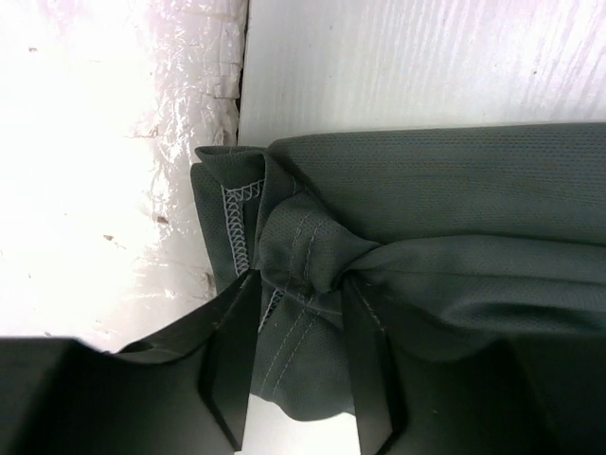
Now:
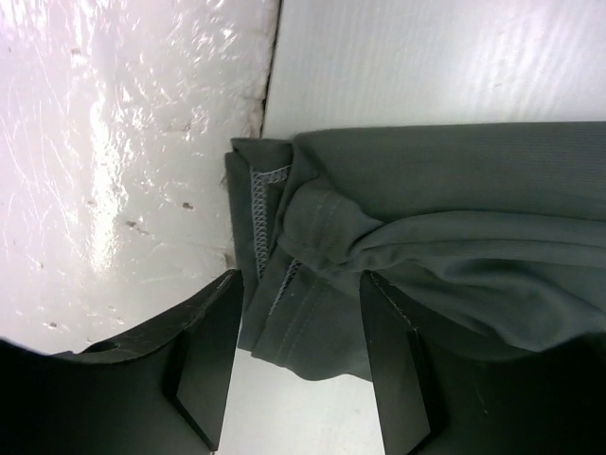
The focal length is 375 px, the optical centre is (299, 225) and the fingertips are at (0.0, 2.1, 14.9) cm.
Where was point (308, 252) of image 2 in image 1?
[290, 280]
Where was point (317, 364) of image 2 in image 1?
[304, 402]
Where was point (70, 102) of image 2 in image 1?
[33, 105]
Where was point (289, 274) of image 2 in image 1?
[272, 301]
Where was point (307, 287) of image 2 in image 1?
[292, 318]
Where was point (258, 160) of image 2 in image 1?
[226, 174]
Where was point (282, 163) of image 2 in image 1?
[253, 177]
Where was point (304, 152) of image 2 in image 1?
[280, 163]
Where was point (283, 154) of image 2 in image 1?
[254, 166]
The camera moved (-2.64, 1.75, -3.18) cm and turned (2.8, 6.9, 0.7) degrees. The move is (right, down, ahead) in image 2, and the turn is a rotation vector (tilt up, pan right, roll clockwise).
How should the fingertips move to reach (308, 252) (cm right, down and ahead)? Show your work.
Same point in image 1: (290, 280)
Lens distortion: small
With the camera's turn undone = (290, 280) rotated by (-2.8, -6.9, -0.7) degrees = (245, 300)
Shift in x = 245 − 308 = -63 px
Pixels from centre = 245 − 299 = -54 px
Depth = (focal length × move right − pixels from centre × move ahead) ÷ shift = (375 × (-2.64) − (-54) × (-3.18)) ÷ (-63) = (-990 − 171.72) ÷ (-63) = -1161.72 ÷ (-63) = 18.4 cm
Right of the camera = (x − centre x) × depth ÷ focal length = (308 − 299) × 18.4 ÷ 375 = 0.4 cm
Down from the camera = (y − centre y) × depth ÷ focal length = (252 − 225) × 18.4 ÷ 375 = 1.3 cm
From the fingertips = (right, down, depth) − fingertips = (0.4, 1.3, 18.4) − (0.0, 2.1, 14.9) = (0.4, -0.8, 3.5) cm
Between the fingers? no
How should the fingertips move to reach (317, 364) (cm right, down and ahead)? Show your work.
Same point in image 1: (304, 402)
Lens distortion: small
With the camera's turn undone = (304, 402) rotated by (-2.8, -6.9, -0.7) degrees = (261, 426)
Shift in y = 426 − 364 = 62 px
Pixels from centre = 426 − 225 = 201 px
Depth = (focal length × move down − pixels from centre × move ahead) ÷ shift = (375 × 1.75 − 201 × (-3.18)) ÷ 62 = (656.25 − (-639.18)) ÷ 62 = 1295.43 ÷ 62 = 20.9 cm
Right of the camera = (x − centre x) × depth ÷ focal length = (317 − 299) × 20.9 ÷ 375 = 1.0 cm
Down from the camera = (y − centre y) × depth ÷ focal length = (364 − 225) × 20.9 ÷ 375 = 7.7 cm
From the fingertips = (right, down, depth) − fingertips = (1.0, 7.7, 20.9) − (0.0, 2.1, 14.9) = (1.0, 5.6, 6.0) cm
Between the fingers? no
